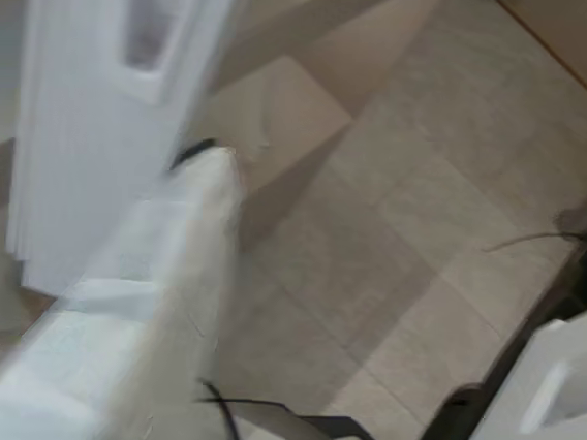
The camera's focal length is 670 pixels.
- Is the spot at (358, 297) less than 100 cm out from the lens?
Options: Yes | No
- No
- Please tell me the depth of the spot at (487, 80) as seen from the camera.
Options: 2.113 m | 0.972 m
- 2.113 m
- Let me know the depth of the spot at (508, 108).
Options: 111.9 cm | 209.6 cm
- 209.6 cm
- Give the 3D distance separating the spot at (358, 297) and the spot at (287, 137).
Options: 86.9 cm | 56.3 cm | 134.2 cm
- 56.3 cm
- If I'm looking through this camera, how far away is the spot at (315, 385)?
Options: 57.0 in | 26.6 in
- 57.0 in
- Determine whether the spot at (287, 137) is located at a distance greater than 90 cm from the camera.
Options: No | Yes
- Yes
